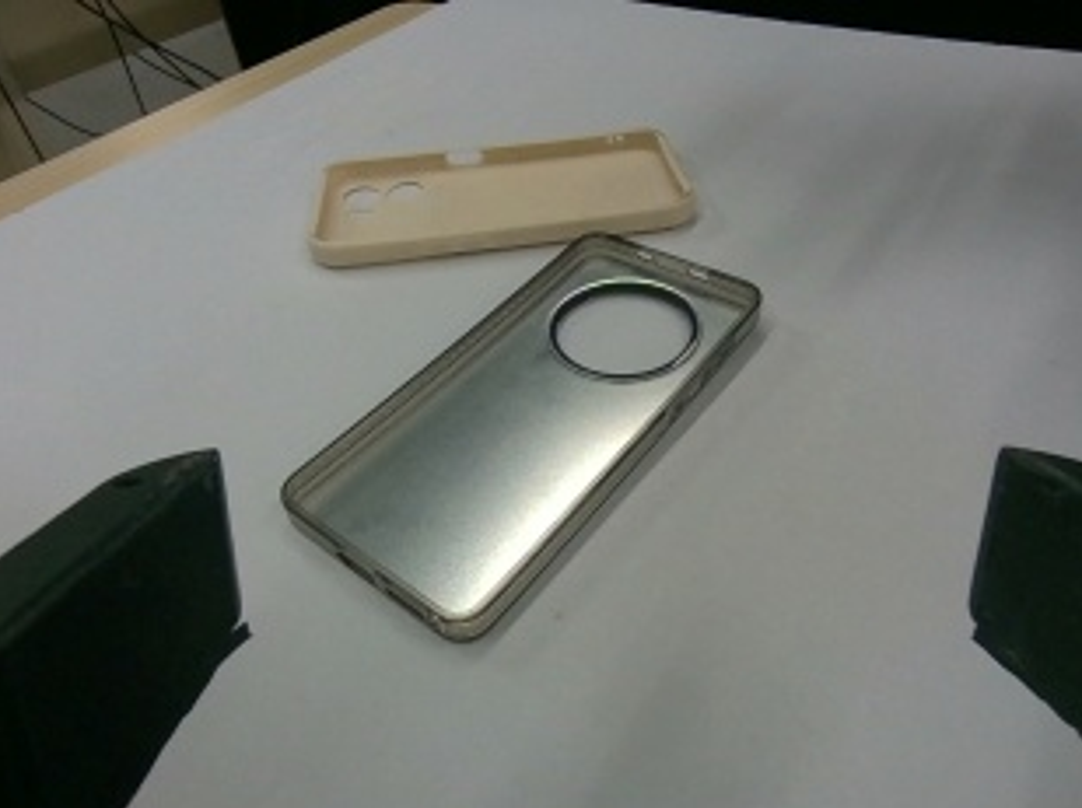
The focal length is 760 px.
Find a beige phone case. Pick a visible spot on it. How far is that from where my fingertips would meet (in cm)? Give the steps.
Where the fingertips would meet: at (606, 470), depth: about 11.4 cm
Beige phone case: at (502, 194), depth: about 36.3 cm
Forward = object depth - fingertip depth = 36.3 - 11.4 = 24.9 cm
Right of the fingertips: about -2.8 cm
Down from the fingertips: about -11.6 cm
Distance = sqrt(forward^2 + right^2 + down^2) = sqrt(24.9^2 + (-2.8)^2 + (-11.6)^2) = 27.6 cm
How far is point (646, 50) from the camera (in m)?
0.479
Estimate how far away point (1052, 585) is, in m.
0.071
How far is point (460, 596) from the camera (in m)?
0.209
